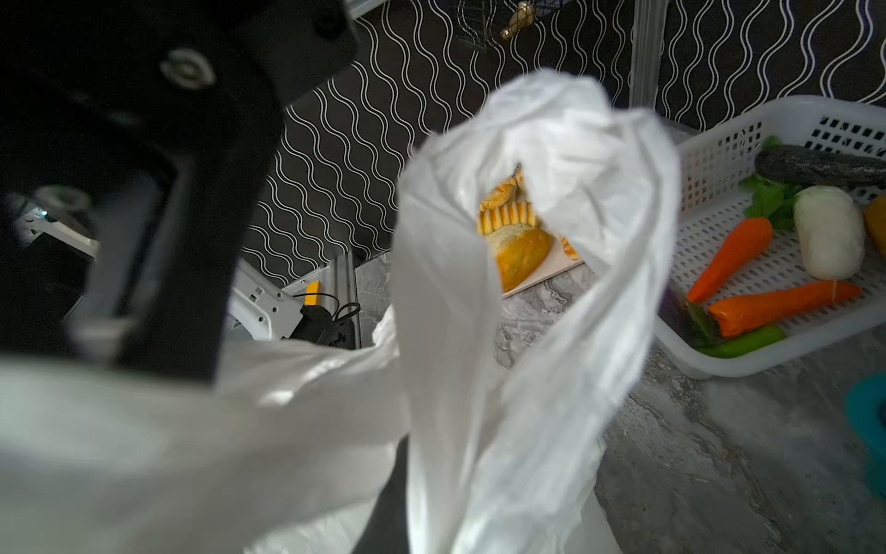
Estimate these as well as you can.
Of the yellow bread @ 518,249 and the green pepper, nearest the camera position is the green pepper.
